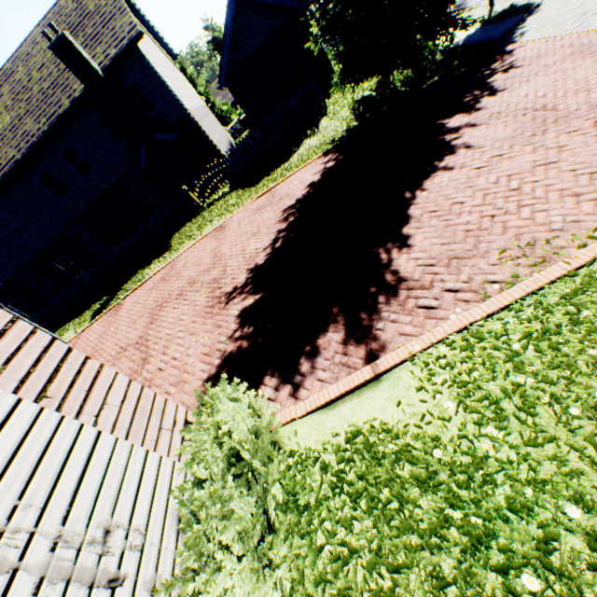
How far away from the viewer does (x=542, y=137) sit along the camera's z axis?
5559mm

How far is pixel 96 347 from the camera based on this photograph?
1080 centimetres

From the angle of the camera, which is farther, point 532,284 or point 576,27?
point 576,27

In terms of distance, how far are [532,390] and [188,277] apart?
9.52 m

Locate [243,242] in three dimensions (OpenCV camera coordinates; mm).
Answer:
(-1730, -1789, 9461)

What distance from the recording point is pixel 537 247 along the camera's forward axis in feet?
12.8

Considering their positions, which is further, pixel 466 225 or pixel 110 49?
pixel 110 49

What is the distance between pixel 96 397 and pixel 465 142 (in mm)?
8454

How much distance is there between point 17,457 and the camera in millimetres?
2090

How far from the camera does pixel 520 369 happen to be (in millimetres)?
2961

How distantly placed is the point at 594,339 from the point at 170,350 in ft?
24.4

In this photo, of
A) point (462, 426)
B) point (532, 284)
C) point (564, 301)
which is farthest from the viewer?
point (532, 284)

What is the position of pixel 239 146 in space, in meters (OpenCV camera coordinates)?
(-2.92, -7.47, 14.72)

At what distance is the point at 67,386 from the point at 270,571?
269 cm

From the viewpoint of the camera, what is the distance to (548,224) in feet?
13.4

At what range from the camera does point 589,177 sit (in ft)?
14.2

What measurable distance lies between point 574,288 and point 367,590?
3523 millimetres

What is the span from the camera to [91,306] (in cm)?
1532

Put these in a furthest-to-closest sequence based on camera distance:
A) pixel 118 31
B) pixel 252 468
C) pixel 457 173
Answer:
pixel 118 31 > pixel 457 173 > pixel 252 468

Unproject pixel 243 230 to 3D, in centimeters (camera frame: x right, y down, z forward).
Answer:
(-187, -231, 1020)

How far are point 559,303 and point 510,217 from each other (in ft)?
6.00

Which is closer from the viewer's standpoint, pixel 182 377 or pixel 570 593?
pixel 570 593

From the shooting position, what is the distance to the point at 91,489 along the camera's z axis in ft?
7.73
